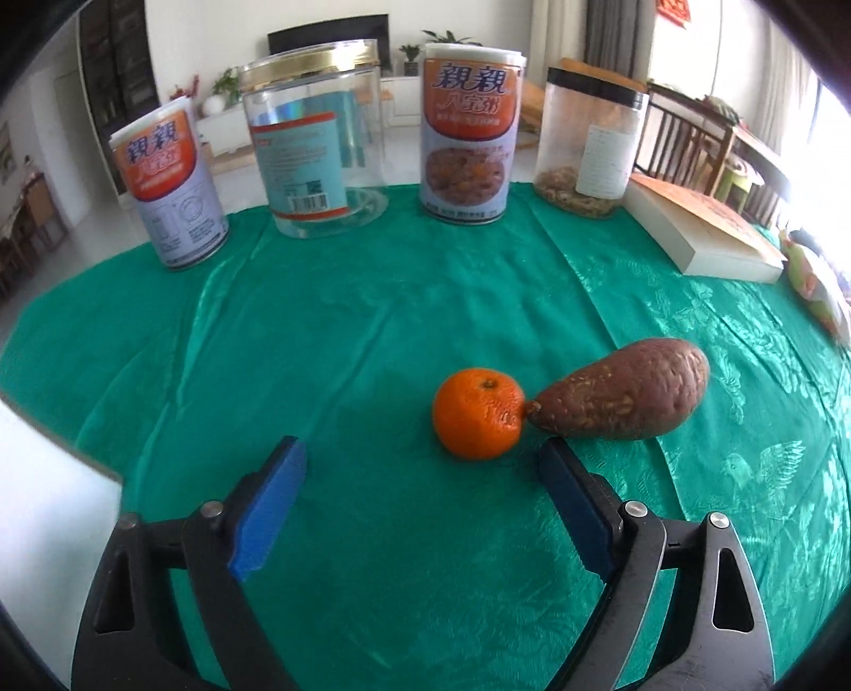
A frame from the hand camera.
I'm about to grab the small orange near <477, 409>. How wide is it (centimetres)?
About 3 cm.

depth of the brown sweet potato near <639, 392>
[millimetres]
The brown sweet potato near <639, 392> sits about 95 mm away.

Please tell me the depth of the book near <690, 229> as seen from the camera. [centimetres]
It's 19 cm away.

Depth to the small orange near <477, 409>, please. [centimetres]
Close to 11 cm.

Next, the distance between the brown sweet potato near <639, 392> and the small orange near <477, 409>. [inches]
It's about 2 in.

